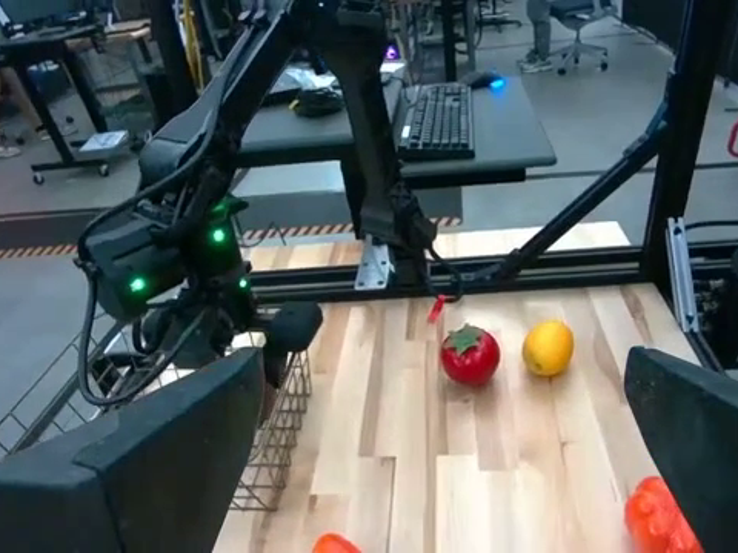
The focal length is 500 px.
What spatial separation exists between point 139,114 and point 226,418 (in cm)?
527.0

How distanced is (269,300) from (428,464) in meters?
0.39

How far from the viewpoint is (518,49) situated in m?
5.03

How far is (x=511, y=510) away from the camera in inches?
18.30

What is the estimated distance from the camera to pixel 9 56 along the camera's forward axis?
141.79 inches

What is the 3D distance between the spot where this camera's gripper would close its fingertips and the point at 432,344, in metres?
0.57

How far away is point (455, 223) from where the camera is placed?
2612mm

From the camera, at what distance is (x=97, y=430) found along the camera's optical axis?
0.07m

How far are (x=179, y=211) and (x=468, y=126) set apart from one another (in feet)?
2.62

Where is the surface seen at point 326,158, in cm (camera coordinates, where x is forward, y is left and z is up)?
(103.0, 8.5, 24.1)

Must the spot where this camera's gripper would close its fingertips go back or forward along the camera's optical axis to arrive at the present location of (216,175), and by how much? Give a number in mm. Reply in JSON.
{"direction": "forward", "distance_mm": 327}

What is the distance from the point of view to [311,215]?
114.08 inches

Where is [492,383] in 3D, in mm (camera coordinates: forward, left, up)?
(598, -151, -130)

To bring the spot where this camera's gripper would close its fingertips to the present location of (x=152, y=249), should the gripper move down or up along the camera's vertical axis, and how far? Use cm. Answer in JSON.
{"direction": "up", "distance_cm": 4.3}

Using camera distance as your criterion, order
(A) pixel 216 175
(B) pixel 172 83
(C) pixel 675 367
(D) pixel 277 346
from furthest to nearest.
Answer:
(B) pixel 172 83 > (D) pixel 277 346 > (A) pixel 216 175 > (C) pixel 675 367

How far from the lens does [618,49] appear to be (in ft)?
16.06

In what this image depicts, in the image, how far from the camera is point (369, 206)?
692mm

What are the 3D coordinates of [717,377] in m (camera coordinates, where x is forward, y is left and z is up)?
(0.083, -0.062, -0.018)

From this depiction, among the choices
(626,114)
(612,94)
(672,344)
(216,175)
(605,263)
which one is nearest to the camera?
(216,175)

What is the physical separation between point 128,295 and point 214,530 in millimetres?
372

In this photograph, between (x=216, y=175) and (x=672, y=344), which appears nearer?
(x=216, y=175)

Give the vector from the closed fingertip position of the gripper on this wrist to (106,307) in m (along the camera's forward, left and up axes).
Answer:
(0.332, 0.242, -0.007)

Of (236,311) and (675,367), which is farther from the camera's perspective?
(236,311)

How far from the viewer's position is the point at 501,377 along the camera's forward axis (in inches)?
23.79

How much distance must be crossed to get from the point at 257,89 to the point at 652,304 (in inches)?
22.60

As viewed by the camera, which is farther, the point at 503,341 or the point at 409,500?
the point at 503,341

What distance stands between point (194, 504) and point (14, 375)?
8.383ft
